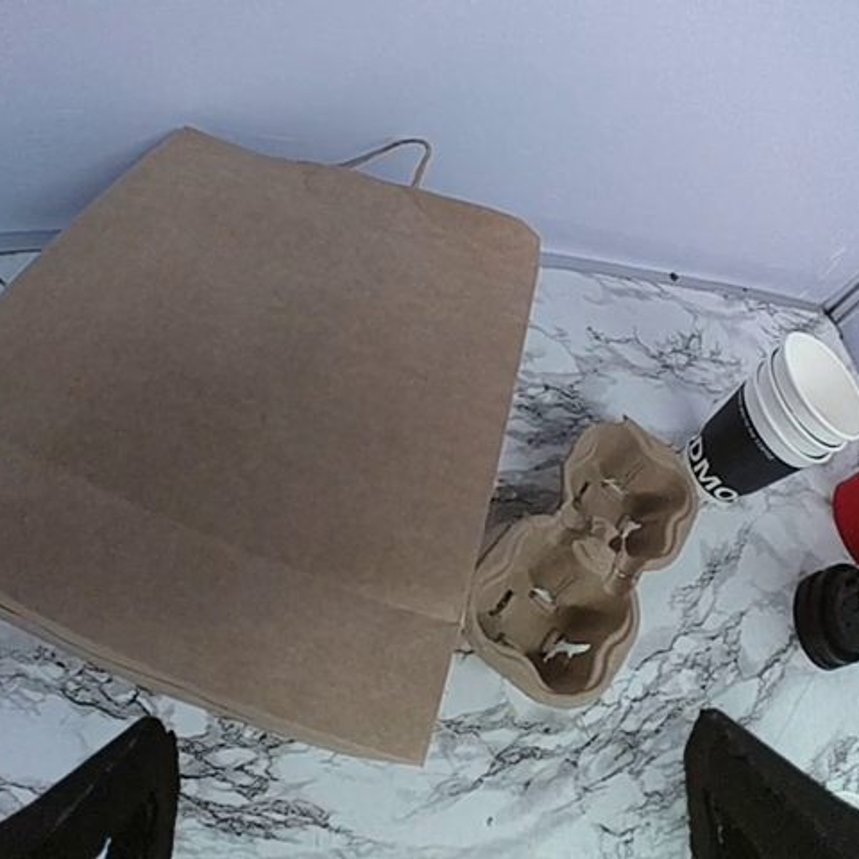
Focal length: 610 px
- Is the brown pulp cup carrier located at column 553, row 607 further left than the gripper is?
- no
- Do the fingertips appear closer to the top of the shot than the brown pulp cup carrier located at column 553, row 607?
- No.
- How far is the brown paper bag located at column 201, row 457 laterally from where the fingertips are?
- I'd say 9 cm left.
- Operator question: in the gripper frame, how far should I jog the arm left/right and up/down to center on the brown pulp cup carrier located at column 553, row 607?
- Shift 8 cm right and 17 cm down.
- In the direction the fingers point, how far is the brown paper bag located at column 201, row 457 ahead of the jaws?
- Roughly 15 cm ahead of the tips.
